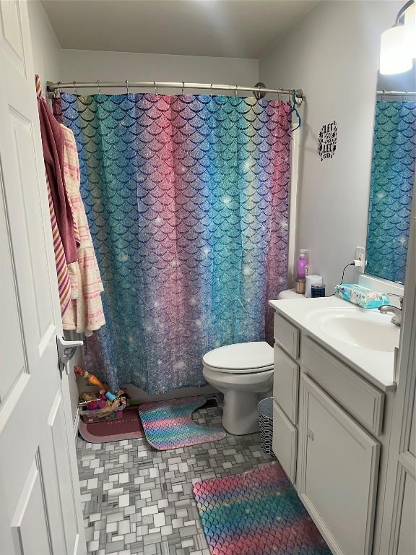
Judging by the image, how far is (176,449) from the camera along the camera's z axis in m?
2.17

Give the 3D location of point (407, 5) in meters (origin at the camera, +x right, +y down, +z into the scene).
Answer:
(0.72, -0.97, 1.34)

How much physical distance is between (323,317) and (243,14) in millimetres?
1775

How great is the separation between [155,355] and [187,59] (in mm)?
2114

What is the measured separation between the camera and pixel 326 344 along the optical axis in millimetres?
1238

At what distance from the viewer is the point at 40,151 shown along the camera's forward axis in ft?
3.81

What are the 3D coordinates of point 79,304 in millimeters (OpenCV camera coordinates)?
(-698, 147, 2039)

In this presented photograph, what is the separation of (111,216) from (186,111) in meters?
0.75

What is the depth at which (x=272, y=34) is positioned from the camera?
7.81ft

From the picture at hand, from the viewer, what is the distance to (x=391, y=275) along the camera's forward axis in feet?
5.39

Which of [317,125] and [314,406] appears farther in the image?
[317,125]

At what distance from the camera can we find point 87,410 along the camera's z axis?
2.43m

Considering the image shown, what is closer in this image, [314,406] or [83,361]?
[314,406]

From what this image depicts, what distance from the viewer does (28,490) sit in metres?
0.85

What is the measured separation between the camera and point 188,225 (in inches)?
91.7

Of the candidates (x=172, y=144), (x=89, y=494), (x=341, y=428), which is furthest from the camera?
(x=172, y=144)

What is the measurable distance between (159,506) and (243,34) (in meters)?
2.74

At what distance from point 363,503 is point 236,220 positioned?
65.6 inches

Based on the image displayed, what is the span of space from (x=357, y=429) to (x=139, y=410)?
174 centimetres

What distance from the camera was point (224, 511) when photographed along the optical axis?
173 cm

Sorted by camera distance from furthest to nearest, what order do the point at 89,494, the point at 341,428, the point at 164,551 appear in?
the point at 89,494, the point at 164,551, the point at 341,428

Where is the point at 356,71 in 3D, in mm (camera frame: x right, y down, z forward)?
(703, -973, 1773)

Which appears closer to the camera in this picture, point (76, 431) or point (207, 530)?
point (207, 530)
